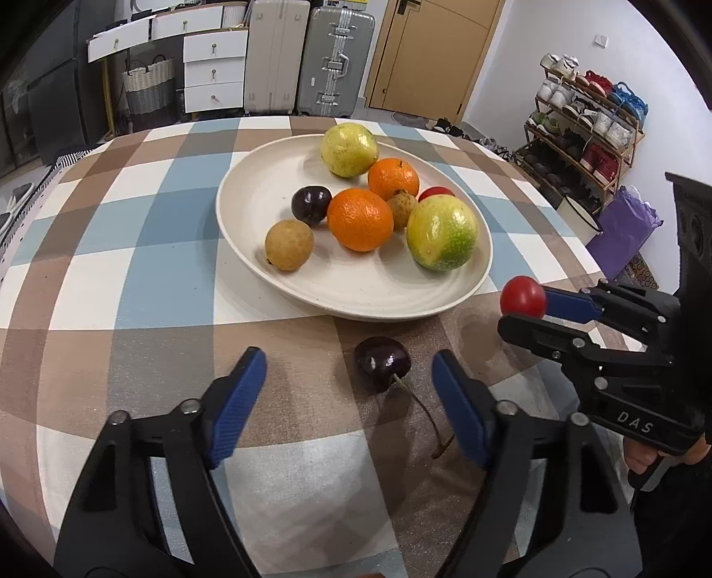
Compute the depth of the spot at pixel (529, 403) in camera coordinates. [inches] Answer in a sentence.
Answer:
The depth is 6.8 inches.
Calculate the distance from the spot at pixel (331, 471) to the spot at pixel (459, 424). [inches] Answer in a sentence.
Answer:
My estimate is 3.5 inches.
What's the distance to the spot at pixel (459, 424) from the camera position? [inches] Tell me briefly.
Answer:
Looks like 3.2 inches.
Next: the spot at pixel (354, 220) or the spot at pixel (411, 391), which is closer to the camera? Answer in a sentence.
Answer:
The spot at pixel (411, 391) is nearer the lens.
Is the spot at pixel (228, 403) nearer the camera than the spot at pixel (331, 471) is?
Answer:
yes
How far from the spot at pixel (442, 110) is the spot at pixel (228, 403)? [inches] Tell me briefly.
Answer:
122.3 inches
